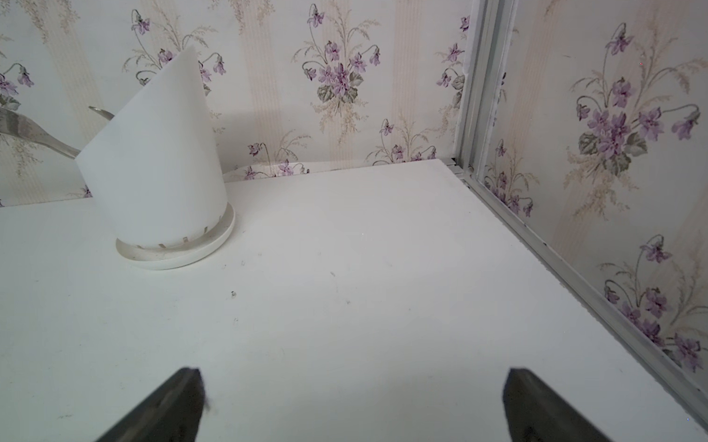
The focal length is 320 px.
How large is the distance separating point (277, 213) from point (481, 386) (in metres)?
0.269

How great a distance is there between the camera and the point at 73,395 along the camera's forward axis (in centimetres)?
21.4

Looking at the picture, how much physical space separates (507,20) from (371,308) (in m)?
0.397

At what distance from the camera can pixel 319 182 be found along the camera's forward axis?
1.467 feet

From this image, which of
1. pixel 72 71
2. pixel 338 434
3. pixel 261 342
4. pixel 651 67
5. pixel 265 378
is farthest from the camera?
pixel 72 71

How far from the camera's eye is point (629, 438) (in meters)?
0.199

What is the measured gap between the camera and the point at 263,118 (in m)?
0.463

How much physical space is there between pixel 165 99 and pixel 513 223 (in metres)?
0.417

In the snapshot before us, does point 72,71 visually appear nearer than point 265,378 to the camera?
No

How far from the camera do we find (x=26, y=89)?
1.271ft

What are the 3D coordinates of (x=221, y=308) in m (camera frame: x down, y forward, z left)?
(0.069, 0.271, 0.114)

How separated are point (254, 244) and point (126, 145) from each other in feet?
0.479

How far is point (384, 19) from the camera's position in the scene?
439 mm

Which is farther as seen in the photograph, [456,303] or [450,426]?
[456,303]

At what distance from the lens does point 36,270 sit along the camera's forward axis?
0.307 m

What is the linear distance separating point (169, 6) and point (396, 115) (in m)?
0.340

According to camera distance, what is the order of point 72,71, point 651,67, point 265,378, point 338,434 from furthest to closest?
point 72,71
point 651,67
point 265,378
point 338,434

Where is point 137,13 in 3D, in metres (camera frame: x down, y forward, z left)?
(-0.247, 0.383, 0.276)

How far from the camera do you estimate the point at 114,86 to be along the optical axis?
1.352ft

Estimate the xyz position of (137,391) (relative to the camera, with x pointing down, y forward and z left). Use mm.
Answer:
(108, 217, 149)

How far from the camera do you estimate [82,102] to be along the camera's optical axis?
0.410m

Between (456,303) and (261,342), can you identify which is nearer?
(261,342)

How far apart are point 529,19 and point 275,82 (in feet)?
1.106
